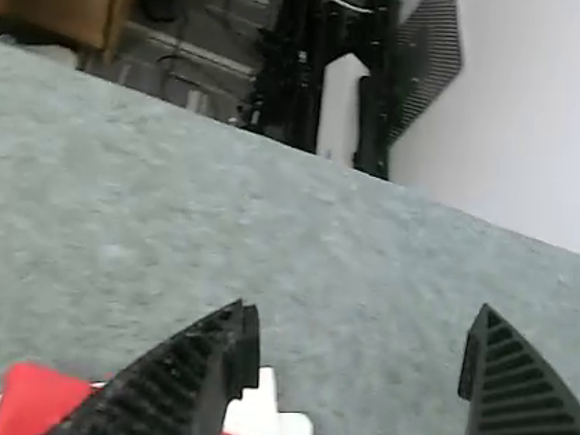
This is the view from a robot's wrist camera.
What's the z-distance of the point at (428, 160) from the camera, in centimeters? 93.5 cm
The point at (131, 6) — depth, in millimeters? 1173 mm
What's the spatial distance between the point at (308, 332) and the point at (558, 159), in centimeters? 43.0 cm
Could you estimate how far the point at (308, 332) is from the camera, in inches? 13.9 in
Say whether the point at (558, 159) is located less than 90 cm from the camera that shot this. Yes
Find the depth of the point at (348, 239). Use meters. 0.387 m
